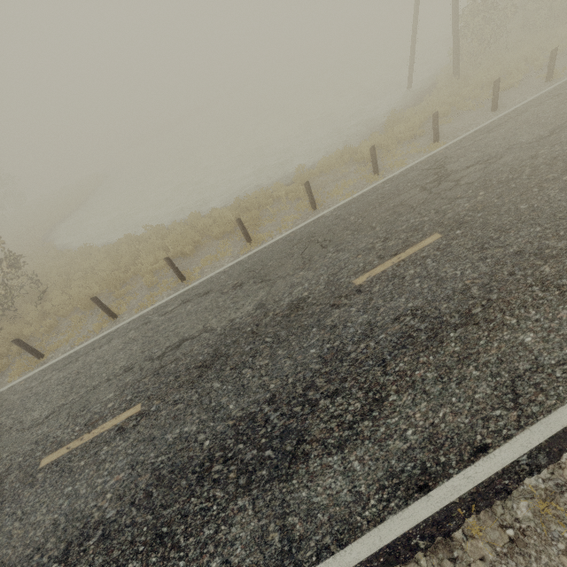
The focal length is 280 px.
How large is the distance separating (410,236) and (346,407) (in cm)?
426

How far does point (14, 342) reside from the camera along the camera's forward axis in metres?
8.55

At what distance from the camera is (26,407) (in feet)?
23.8

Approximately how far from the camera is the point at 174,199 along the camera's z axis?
18.7 metres

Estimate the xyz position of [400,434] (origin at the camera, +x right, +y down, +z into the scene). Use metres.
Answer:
(1.60, 2.08, 3.90)

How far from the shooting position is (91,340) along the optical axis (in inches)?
340

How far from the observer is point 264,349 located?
18.9ft

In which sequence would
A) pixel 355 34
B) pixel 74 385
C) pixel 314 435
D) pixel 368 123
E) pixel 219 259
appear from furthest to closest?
pixel 355 34 > pixel 368 123 > pixel 219 259 > pixel 74 385 > pixel 314 435

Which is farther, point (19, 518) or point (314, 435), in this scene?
point (19, 518)

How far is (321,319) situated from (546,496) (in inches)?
149

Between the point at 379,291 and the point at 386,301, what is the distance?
0.33 meters

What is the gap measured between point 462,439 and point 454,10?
17.5 m

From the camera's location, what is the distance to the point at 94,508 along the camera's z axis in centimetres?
462

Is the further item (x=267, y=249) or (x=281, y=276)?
(x=267, y=249)

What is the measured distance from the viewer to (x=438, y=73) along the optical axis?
57.3ft

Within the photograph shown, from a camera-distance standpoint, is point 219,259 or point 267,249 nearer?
point 267,249

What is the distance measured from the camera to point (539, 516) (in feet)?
10.0

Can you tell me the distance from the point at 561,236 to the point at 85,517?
954cm

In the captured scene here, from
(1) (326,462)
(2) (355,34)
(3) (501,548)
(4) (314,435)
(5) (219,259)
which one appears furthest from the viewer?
(2) (355,34)
